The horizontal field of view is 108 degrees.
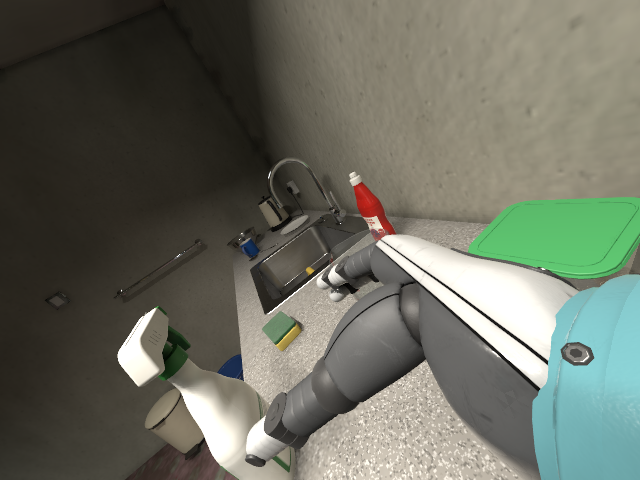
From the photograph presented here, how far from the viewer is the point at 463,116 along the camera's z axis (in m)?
0.416

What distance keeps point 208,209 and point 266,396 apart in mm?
1501

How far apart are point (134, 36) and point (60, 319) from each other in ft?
5.861

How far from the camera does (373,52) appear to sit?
0.482 m

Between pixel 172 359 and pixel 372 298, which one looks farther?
pixel 172 359

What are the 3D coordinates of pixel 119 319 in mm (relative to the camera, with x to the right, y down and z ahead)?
(-1349, 535, 1560)

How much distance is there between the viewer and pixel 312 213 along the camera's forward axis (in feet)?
4.880

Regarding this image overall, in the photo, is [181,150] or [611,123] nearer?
[611,123]

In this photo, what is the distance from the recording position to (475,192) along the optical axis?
490 millimetres

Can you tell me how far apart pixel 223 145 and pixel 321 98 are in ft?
3.830

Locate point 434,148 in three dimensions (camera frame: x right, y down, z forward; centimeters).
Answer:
(24.9, -19.9, 50.5)

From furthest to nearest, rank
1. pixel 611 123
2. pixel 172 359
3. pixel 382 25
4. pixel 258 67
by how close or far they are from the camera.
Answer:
pixel 258 67, pixel 382 25, pixel 611 123, pixel 172 359

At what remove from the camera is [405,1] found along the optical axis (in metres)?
0.380

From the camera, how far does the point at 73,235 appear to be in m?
1.412

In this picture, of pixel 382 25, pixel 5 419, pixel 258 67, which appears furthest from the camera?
pixel 5 419

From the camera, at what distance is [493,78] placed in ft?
1.143

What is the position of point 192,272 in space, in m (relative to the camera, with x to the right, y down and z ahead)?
(-0.925, 0.236, 1.683)

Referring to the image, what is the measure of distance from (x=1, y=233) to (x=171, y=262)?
2.736ft

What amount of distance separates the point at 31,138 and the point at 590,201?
2.232m

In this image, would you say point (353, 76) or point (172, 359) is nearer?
point (172, 359)

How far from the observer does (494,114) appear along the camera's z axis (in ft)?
1.232

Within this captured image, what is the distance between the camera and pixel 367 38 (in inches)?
18.66

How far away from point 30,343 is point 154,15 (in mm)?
2128
